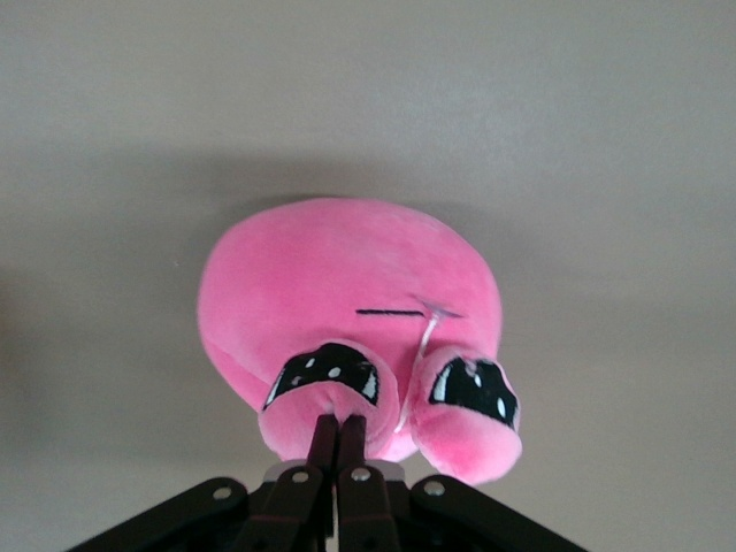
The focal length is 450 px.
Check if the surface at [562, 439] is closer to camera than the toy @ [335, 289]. No.
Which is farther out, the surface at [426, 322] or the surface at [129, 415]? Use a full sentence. Of the surface at [426, 322] and the surface at [129, 415], the one sitting further away is the surface at [129, 415].
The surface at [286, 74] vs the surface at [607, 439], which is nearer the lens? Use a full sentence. Comparing how far the surface at [286, 74] and the surface at [607, 439] are from the camera, the nearer is the surface at [286, 74].
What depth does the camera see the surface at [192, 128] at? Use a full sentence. In this image, the depth of the surface at [192, 128] is roughly 12.7 inches.
